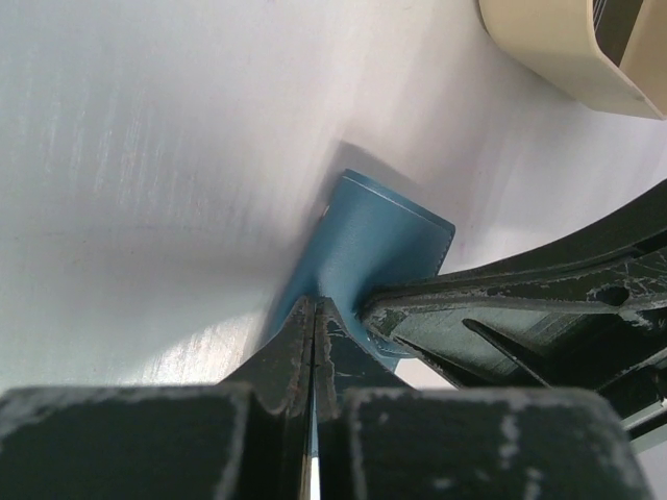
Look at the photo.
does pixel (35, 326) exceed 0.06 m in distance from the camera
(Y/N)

Y

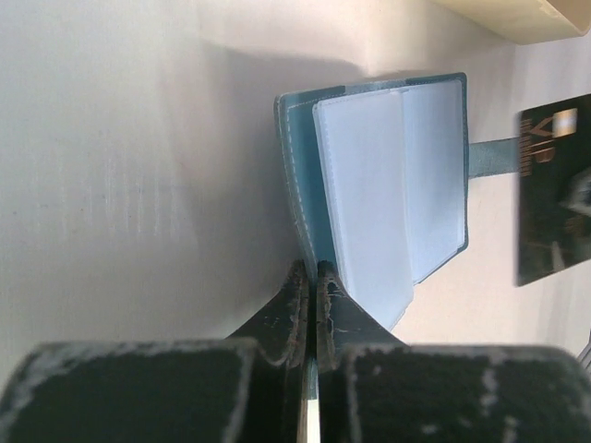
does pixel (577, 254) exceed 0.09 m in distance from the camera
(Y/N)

Y

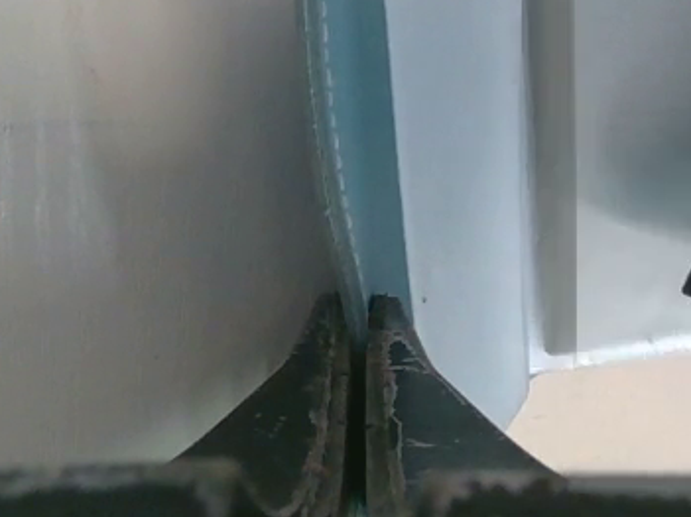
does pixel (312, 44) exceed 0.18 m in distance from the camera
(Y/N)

N

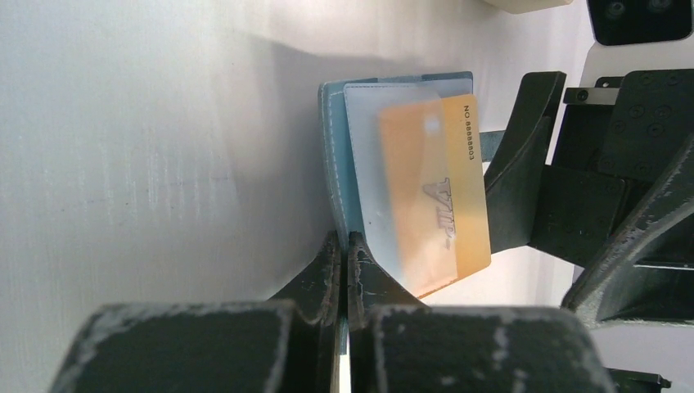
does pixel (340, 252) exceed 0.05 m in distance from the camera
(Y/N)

Y

